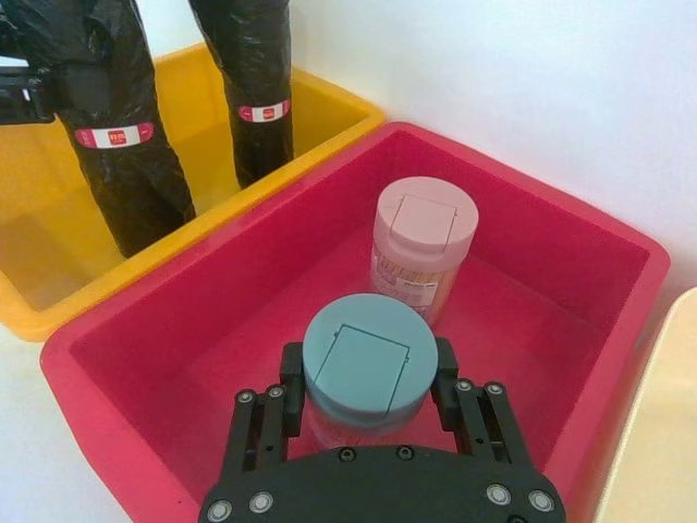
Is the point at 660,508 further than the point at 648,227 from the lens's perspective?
No

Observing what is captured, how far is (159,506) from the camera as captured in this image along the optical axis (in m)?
0.130

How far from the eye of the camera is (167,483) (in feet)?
0.441

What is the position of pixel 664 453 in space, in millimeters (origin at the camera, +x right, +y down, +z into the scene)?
(161, 98, 217)

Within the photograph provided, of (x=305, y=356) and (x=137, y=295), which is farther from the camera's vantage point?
(x=137, y=295)

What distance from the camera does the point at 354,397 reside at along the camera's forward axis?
5.62 inches

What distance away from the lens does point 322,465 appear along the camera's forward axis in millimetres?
97

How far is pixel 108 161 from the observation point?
212 mm

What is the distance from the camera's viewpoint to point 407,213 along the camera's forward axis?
20.6 cm

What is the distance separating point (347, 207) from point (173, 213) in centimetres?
10.6

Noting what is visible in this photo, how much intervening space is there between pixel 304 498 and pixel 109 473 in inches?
3.29

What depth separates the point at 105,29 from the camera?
172 millimetres

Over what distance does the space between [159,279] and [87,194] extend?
179mm

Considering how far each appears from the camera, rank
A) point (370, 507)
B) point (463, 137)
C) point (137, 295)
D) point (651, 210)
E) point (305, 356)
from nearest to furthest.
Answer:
point (370, 507)
point (305, 356)
point (137, 295)
point (651, 210)
point (463, 137)

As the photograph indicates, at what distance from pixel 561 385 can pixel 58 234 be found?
332mm

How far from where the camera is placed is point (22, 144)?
0.907ft

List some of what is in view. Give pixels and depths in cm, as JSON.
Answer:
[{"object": "grey-blue lid", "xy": [369, 365], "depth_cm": 14.9}]

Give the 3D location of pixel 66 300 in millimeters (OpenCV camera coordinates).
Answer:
(-118, 16, 176)
